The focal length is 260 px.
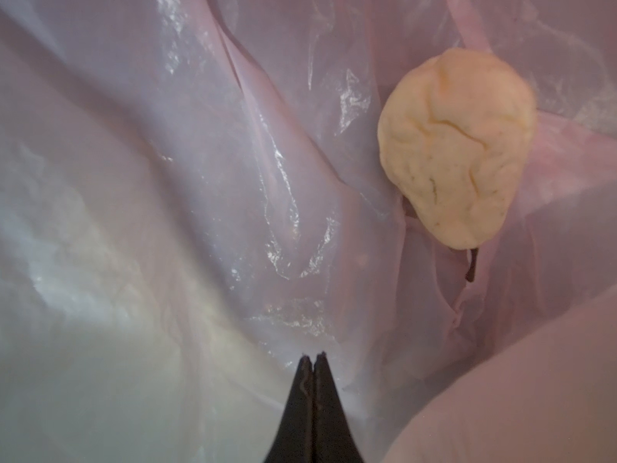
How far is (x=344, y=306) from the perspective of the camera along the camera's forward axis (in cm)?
16.8

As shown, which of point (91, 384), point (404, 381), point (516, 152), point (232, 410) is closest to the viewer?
point (516, 152)

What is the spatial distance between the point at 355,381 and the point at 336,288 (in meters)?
0.066

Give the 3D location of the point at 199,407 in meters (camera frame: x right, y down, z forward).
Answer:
(-0.062, 0.094, 0.152)

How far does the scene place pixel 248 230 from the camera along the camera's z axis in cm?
14.1

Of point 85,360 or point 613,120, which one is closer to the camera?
point 85,360

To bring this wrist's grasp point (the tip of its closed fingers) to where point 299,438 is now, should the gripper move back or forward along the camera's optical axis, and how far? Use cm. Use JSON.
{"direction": "back", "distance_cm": 3.3}

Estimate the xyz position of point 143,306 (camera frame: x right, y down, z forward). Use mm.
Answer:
(-83, 36, 133)

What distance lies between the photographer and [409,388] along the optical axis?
7.66 inches

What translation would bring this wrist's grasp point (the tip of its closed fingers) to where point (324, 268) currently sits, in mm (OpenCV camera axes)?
(11, -27, 63)

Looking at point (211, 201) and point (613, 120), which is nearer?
point (211, 201)

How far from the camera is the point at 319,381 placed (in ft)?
0.262

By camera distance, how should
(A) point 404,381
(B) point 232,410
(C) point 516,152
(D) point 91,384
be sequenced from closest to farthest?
(C) point 516,152, (D) point 91,384, (B) point 232,410, (A) point 404,381

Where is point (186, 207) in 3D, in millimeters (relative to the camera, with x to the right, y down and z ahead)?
(-61, -11, 130)

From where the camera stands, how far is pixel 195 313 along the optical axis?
5.57 inches

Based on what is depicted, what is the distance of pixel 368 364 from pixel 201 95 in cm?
18.1

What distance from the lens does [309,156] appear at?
0.143 m

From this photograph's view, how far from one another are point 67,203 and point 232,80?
0.091m

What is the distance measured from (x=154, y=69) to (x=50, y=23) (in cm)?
3.9

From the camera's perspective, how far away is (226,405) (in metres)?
0.157

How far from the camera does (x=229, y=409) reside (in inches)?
6.22

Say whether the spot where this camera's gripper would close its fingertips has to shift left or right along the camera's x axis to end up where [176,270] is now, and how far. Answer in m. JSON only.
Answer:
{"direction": "left", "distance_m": 0.067}

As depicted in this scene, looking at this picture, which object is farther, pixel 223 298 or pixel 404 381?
pixel 404 381

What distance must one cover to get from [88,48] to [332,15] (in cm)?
11.3

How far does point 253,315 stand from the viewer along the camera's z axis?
0.151 metres

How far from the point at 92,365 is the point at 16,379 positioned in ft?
0.099

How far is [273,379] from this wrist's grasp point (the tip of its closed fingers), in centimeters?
7.9
